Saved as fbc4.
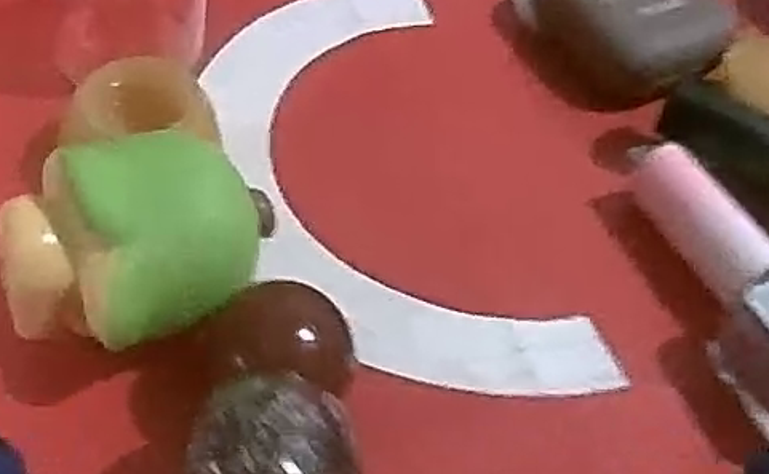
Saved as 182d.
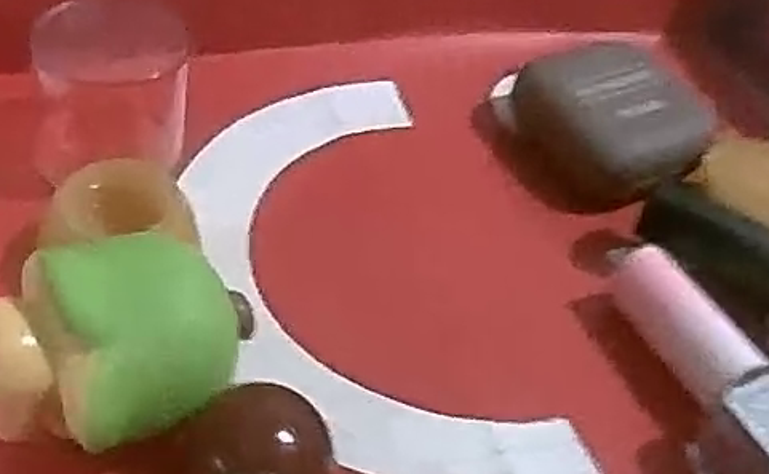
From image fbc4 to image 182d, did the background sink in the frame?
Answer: Yes.
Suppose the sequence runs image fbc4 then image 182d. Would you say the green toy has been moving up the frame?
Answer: No.
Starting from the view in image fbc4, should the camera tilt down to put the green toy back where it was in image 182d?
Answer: No.
